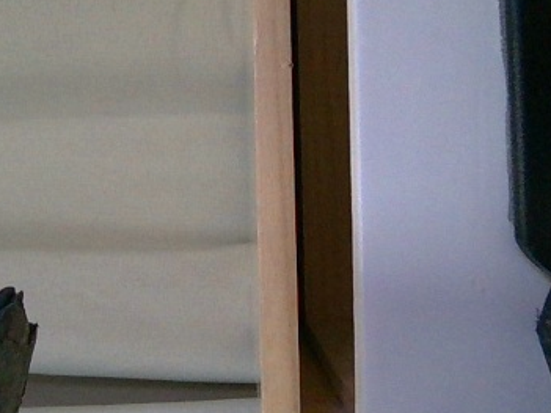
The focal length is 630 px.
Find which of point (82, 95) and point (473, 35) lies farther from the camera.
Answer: point (82, 95)
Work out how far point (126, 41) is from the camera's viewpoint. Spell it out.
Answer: forty-seven centimetres
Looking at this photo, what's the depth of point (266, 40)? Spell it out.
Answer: twenty centimetres
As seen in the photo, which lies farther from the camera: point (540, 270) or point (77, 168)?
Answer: point (77, 168)
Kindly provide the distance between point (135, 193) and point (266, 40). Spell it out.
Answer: thirty centimetres
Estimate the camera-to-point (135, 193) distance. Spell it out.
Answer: forty-seven centimetres
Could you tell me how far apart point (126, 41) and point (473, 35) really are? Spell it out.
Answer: forty centimetres
